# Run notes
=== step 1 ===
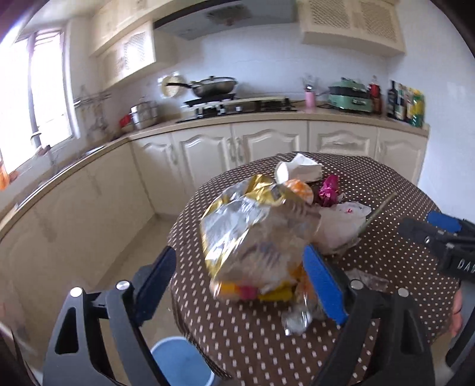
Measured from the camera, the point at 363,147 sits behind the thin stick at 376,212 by 54.3 cm.
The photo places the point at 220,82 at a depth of 102.5 cm.
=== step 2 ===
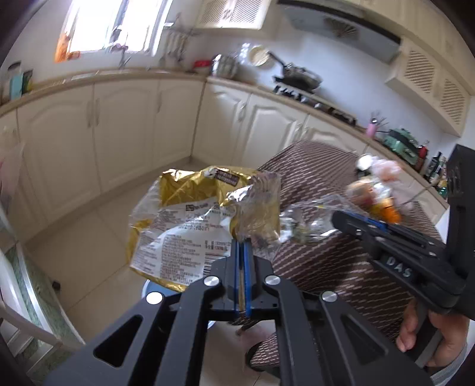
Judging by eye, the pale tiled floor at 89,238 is 73.7 cm from the camera.
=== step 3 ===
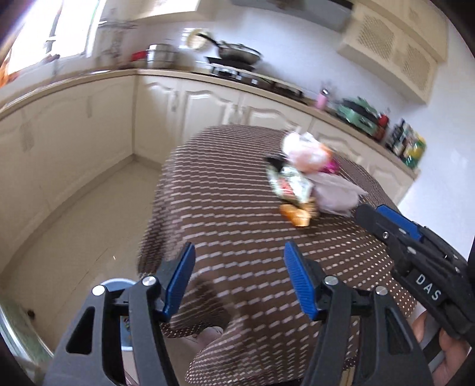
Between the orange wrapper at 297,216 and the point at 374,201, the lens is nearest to the orange wrapper at 297,216.
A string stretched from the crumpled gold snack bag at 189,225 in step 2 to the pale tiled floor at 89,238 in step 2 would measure 101.9 cm.
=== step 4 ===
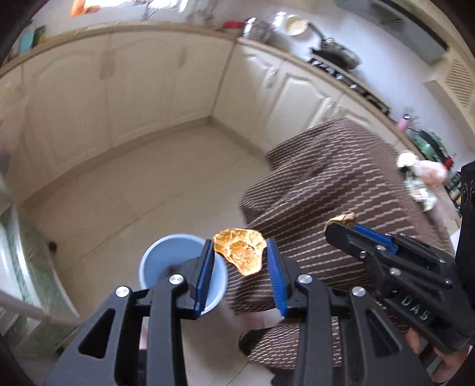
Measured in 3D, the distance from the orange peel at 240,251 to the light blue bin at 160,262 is 52.2 cm.
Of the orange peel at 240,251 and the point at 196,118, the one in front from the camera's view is the orange peel at 240,251.
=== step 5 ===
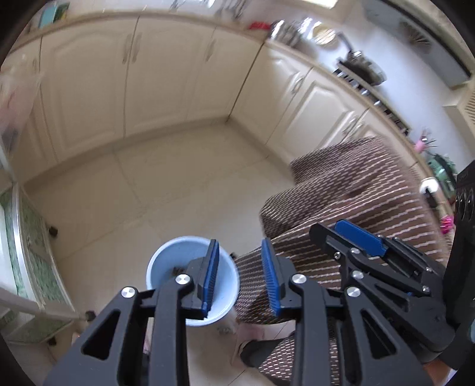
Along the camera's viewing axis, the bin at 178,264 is 57.5 cm out.
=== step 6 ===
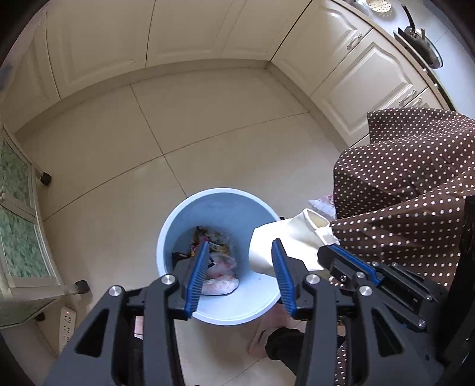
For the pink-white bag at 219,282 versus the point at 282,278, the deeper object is the pink-white bag at 219,282.
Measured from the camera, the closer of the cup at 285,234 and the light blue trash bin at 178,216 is the cup.
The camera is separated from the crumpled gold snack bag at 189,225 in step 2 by 13.0 cm.
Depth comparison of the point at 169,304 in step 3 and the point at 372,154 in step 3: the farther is the point at 372,154 in step 3.
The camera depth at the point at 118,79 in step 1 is 113.6 cm.
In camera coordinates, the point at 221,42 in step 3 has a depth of 84.6 cm.
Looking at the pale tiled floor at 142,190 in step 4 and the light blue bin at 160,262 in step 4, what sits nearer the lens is the light blue bin.
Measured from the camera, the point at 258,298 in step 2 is 7.1 cm away.
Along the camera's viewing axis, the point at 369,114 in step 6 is 32.9 cm out.
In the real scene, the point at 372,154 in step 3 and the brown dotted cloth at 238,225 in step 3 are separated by 104.3 cm, point to point.
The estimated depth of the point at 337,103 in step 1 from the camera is 87.7 cm.
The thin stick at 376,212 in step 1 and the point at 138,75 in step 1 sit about 190.6 cm from each other.
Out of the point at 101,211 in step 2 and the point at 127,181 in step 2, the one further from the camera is the point at 127,181 in step 2.
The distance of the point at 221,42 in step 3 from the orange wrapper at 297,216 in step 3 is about 120.6 cm.
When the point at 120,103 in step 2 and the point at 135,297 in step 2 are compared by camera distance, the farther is the point at 120,103 in step 2.
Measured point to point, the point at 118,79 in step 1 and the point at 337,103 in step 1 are 179.0 cm apart.
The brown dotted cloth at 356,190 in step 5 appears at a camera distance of 24.6 cm.
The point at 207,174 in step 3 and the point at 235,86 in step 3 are 84.5 cm apart.
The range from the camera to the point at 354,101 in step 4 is 75.2 cm.
